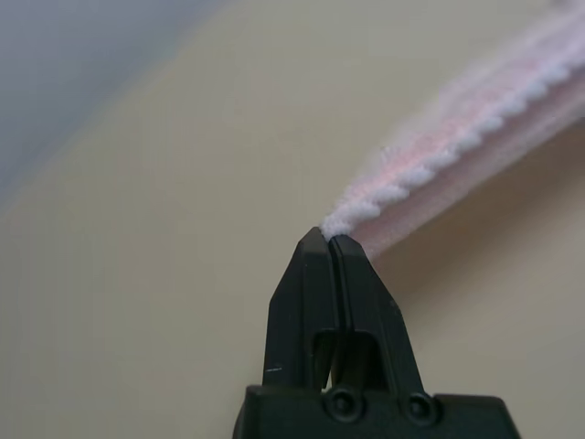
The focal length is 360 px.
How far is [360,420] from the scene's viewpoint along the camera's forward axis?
0.060 metres
